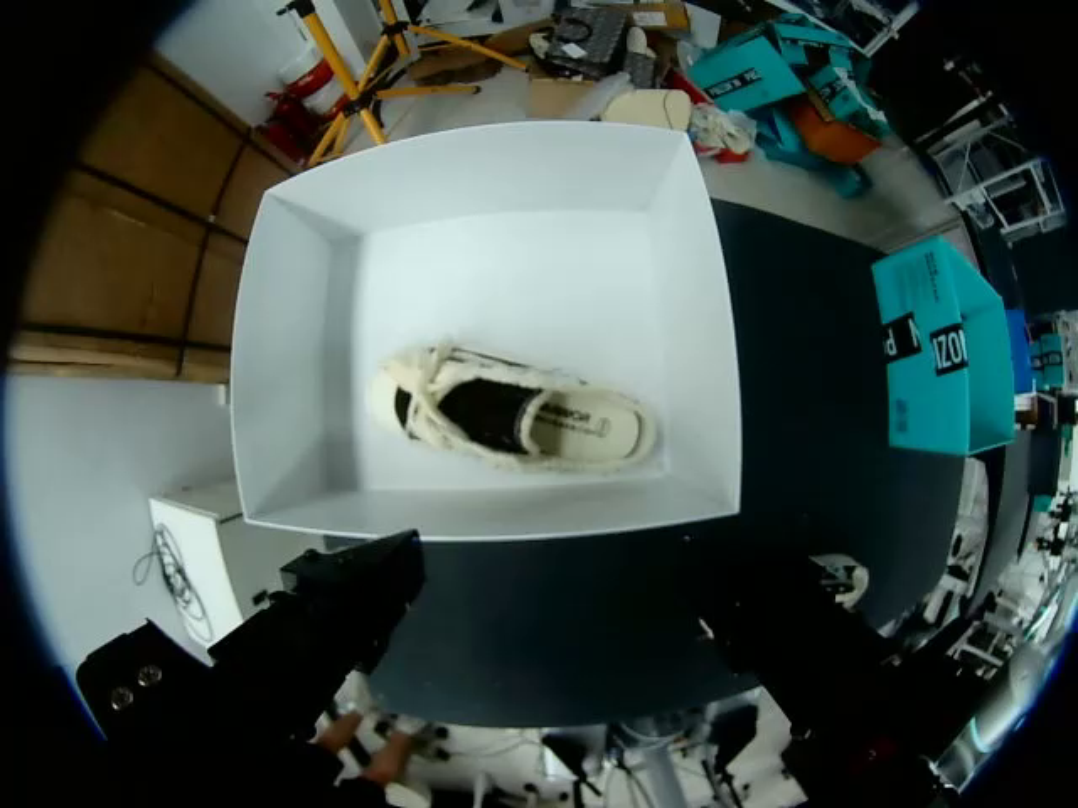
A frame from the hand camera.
For the shoe located at <517, 416>, the width is 8.1 centimetres.
A straight line from the white box located at <541, 243> to the shoe located at <517, 416> would be 19.5 centimetres long.
The z-distance from the camera to the shoe located at <517, 416> is 26.7 centimetres.
